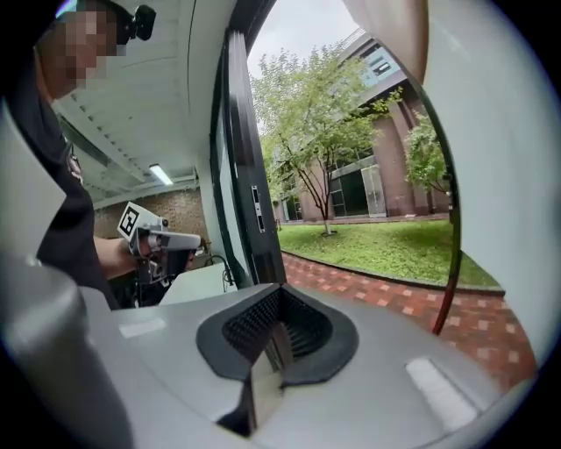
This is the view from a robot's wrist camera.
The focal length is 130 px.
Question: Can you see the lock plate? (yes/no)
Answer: yes

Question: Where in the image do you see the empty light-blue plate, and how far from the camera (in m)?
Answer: no empty light-blue plate in this image

